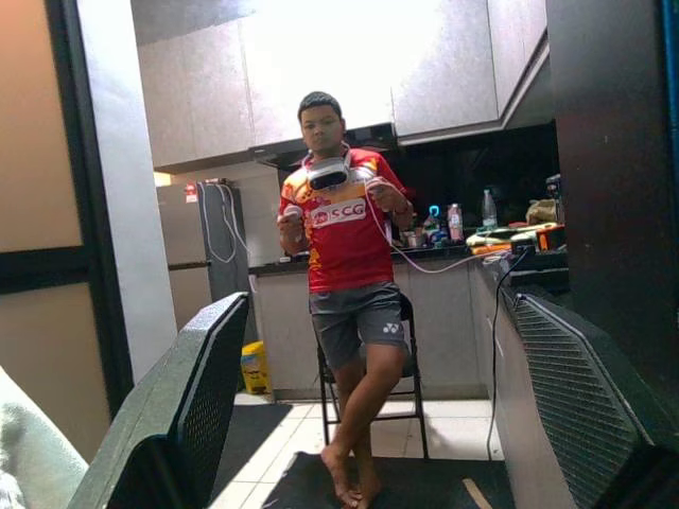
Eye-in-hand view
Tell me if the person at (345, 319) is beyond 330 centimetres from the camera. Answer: no
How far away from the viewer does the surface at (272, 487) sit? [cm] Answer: 145.4 centimetres
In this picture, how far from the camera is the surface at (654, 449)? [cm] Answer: 6.7 centimetres
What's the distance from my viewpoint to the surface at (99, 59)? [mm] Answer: 1052 millimetres
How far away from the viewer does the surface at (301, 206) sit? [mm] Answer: 1464 millimetres
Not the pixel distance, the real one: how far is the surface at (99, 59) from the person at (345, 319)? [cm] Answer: 97.9 centimetres
